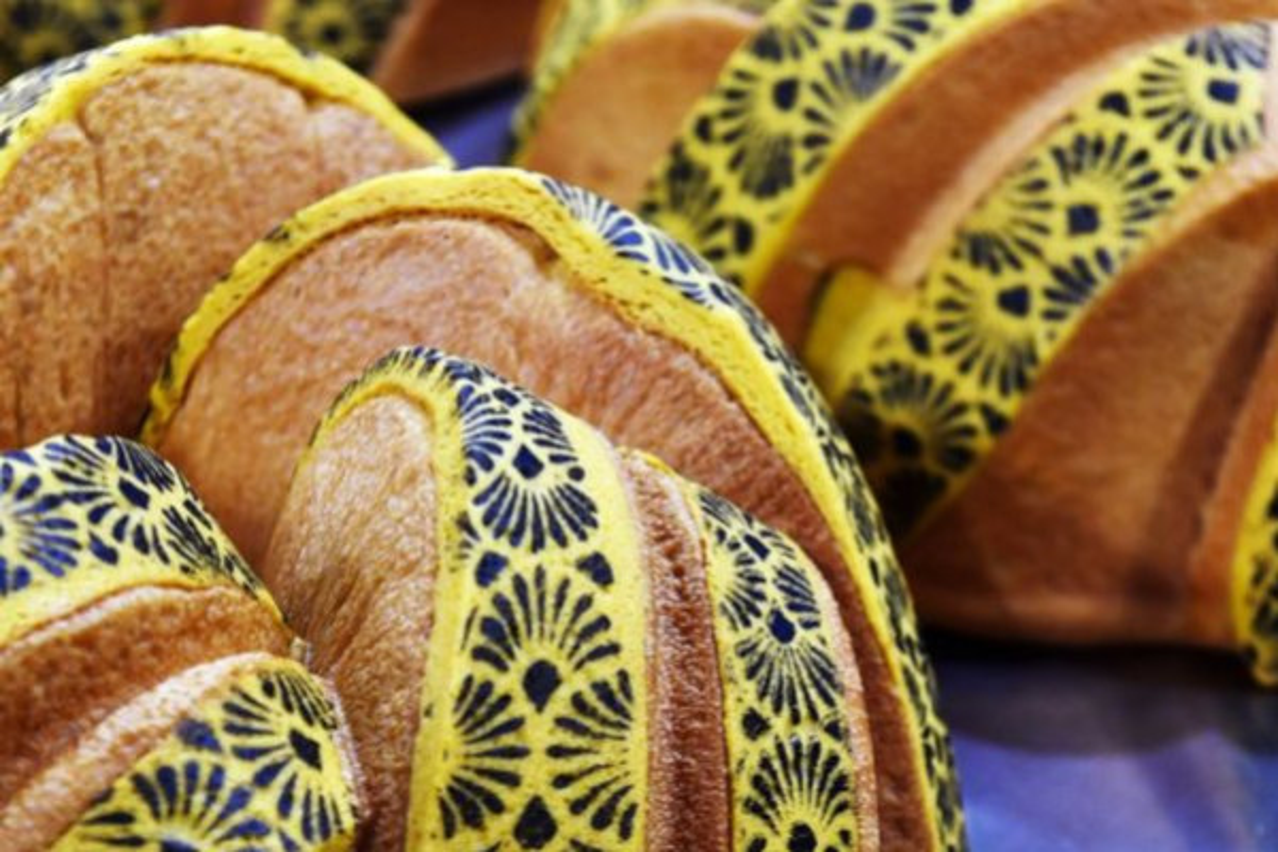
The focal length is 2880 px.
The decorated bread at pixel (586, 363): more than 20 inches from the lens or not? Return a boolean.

False

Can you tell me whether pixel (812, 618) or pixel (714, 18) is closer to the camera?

Pixel (812, 618)

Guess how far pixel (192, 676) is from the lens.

About 11.8 inches

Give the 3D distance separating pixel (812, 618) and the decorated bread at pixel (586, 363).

About 1.9 inches

